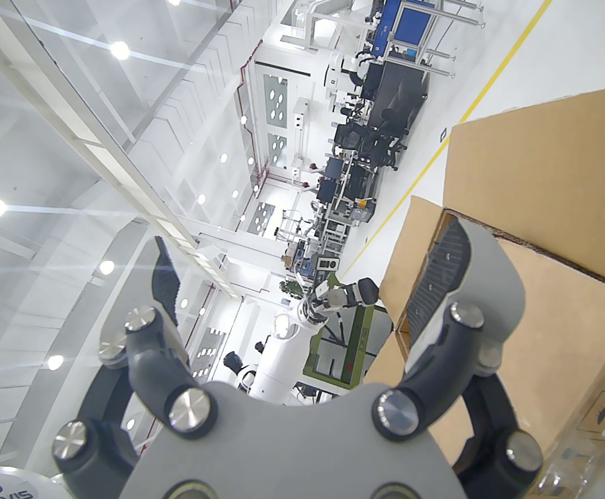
viewer distance to the point at (435, 131) - 2.89m
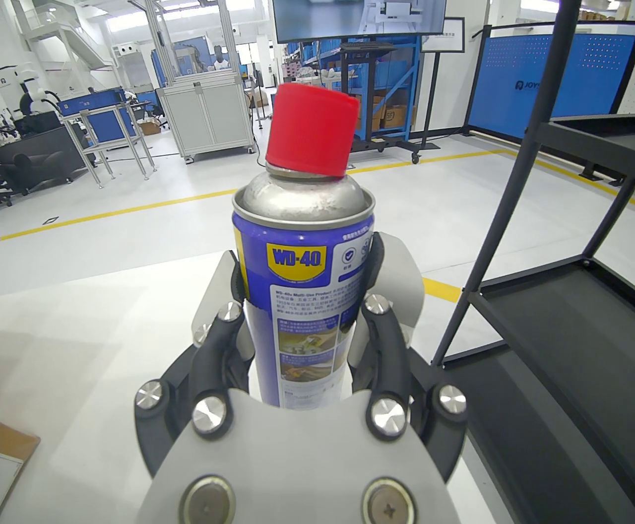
viewer distance to the point at (508, 204) - 0.38m
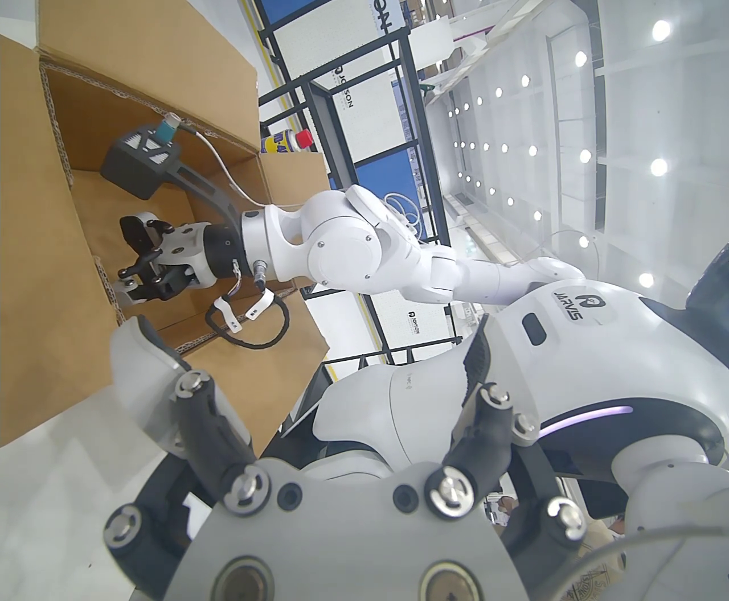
viewer distance to the point at (526, 44) - 3.93m
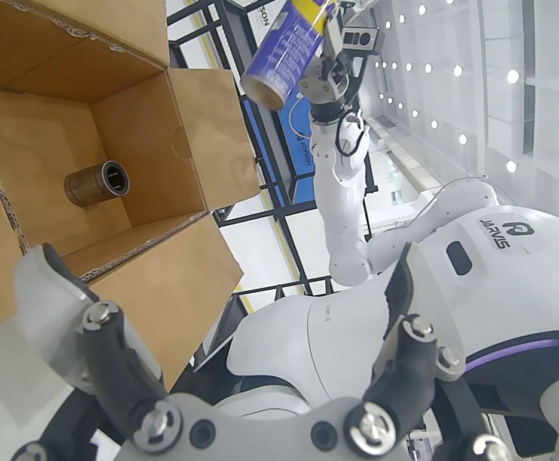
viewer distance to the point at (471, 163) - 5.17m
